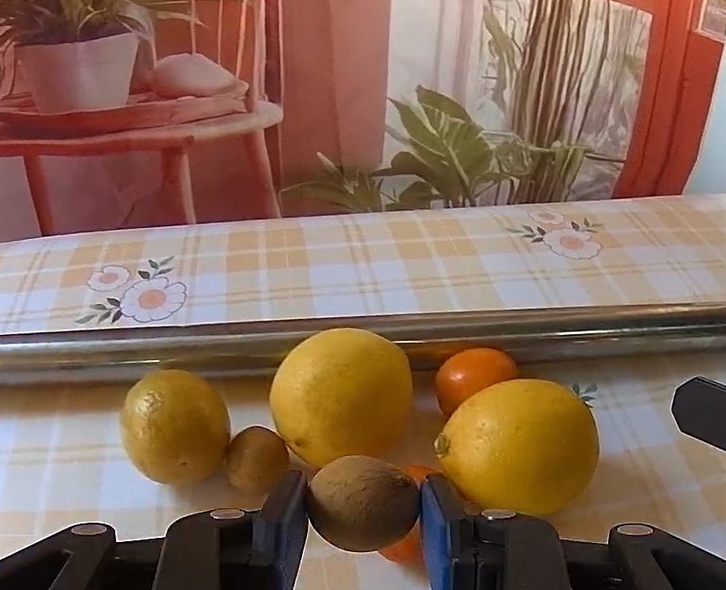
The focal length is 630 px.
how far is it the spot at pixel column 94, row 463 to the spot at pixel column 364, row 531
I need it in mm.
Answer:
Best guess: 176 mm.
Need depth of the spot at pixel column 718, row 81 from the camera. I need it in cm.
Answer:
Somewhere near 62.4 cm.
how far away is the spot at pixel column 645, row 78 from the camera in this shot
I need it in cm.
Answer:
62.4 cm.
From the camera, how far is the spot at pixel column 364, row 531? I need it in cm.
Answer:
13.0 cm.
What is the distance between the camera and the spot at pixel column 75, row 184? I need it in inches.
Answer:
Somewhere near 26.7 in.
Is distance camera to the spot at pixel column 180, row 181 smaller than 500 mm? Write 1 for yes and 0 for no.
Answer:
0
